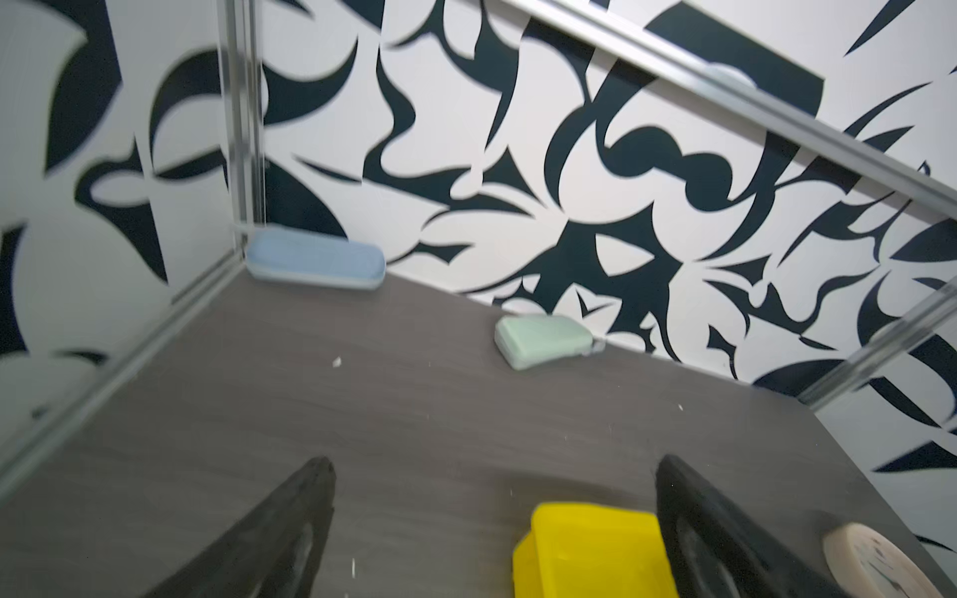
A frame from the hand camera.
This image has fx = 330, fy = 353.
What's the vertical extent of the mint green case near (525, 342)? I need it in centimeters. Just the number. 3.9
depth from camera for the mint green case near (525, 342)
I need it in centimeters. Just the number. 51.6
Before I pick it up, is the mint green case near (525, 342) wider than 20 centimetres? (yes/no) no
